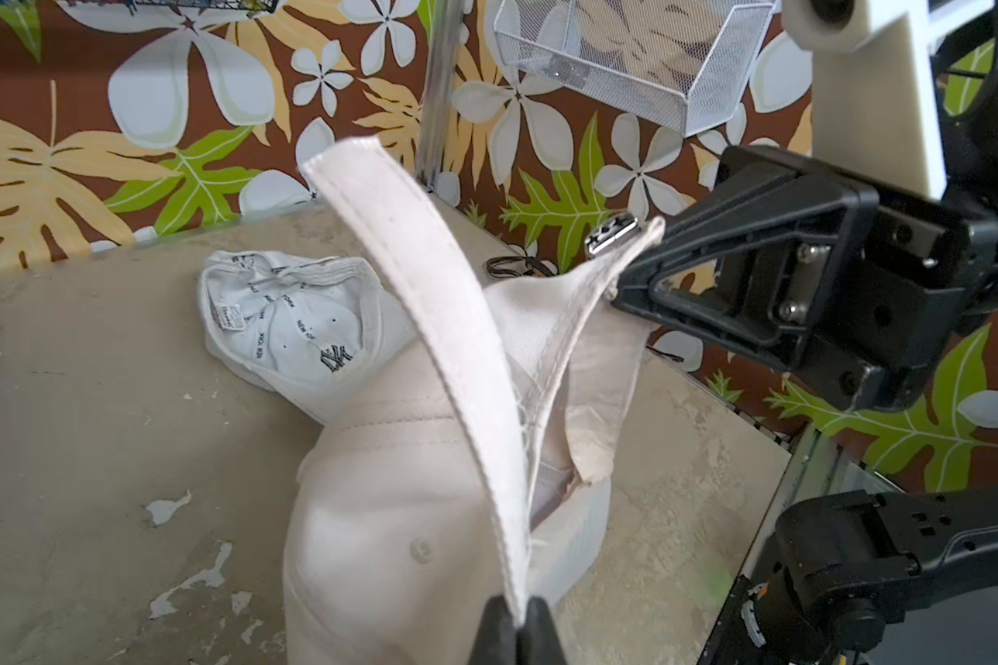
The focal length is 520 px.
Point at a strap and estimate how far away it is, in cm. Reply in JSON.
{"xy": [450, 329], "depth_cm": 8.5}
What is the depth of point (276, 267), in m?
0.595
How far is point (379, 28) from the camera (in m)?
0.755
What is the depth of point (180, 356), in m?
0.515
